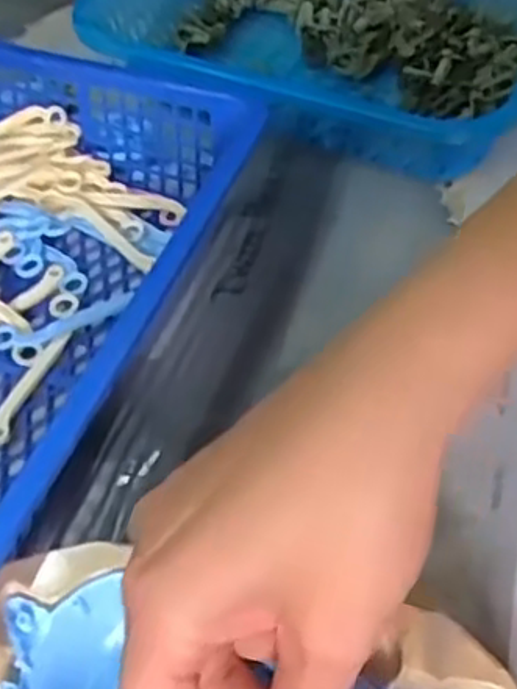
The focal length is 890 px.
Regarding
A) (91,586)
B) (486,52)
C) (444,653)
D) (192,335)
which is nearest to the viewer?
(444,653)

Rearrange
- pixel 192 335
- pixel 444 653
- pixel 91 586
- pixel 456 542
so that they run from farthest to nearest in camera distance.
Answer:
pixel 192 335 → pixel 456 542 → pixel 91 586 → pixel 444 653

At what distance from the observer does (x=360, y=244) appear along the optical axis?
1.439ft

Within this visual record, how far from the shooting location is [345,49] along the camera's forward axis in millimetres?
501

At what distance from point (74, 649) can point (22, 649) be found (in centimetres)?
1.6

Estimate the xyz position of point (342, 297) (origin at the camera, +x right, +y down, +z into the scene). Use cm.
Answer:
(4.1, -2.3, 43.1)

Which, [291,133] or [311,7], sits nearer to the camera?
[291,133]

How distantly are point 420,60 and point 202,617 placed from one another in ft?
1.163

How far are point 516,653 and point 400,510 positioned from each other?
0.450ft

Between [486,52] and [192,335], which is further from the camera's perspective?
[486,52]

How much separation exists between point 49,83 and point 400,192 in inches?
7.50

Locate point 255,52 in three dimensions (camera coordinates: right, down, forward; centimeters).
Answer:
(-0.2, -18.0, 53.4)

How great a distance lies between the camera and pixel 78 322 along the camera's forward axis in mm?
430

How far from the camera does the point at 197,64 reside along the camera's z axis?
0.435 metres

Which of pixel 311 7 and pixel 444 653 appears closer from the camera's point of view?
pixel 444 653

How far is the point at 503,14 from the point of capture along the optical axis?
0.483 meters

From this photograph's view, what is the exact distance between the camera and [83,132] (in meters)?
0.475

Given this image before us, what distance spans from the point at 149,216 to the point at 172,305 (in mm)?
62

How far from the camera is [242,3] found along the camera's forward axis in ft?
1.794

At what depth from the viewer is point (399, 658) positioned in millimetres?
273

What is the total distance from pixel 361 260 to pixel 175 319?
0.312 ft

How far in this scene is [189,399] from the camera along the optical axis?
40.5 cm

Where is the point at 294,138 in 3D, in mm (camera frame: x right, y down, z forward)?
(19, -111, 469)
